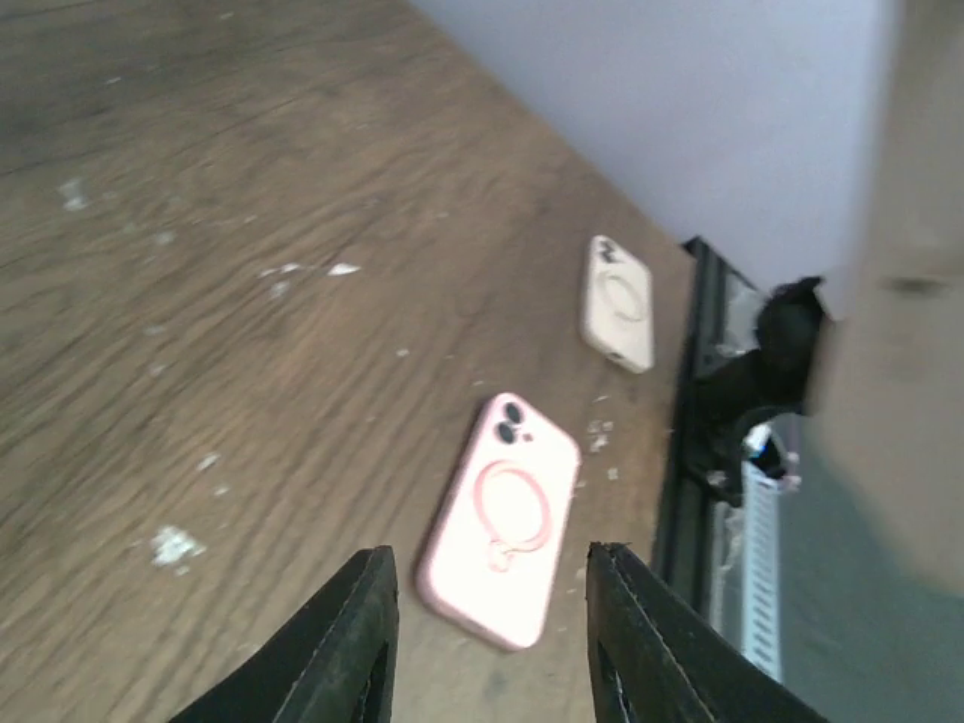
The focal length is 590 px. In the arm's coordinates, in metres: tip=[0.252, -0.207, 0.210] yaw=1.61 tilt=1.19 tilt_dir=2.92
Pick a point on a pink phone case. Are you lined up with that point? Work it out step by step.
Pink phone case: pixel (487, 571)
Spot straight below the gripper: below the image
Gap right in the image ≈ 0.119 m
Gap up in the image ≈ 0.081 m
Image right, in the arm's axes = (cos(yaw), sin(yaw)) = (cos(1.61), sin(1.61)) = (-0.039, 0.999)
Image up, in the arm's axes = (-sin(yaw), cos(yaw)) = (-0.999, -0.039)
Move = gap right × image right + gap up × image up = 0.119 × (-0.039, 0.999) + 0.081 × (-0.999, -0.039) = (-0.086, 0.116) m
Goal = tip + move = (0.252, -0.207) + (-0.086, 0.116) = (0.166, -0.091) m
Length of the move = √((-0.086)² + 0.116²) = 0.144 m
Lined up (within 0.02 m)? 0.144 ≥ 0.02, so no
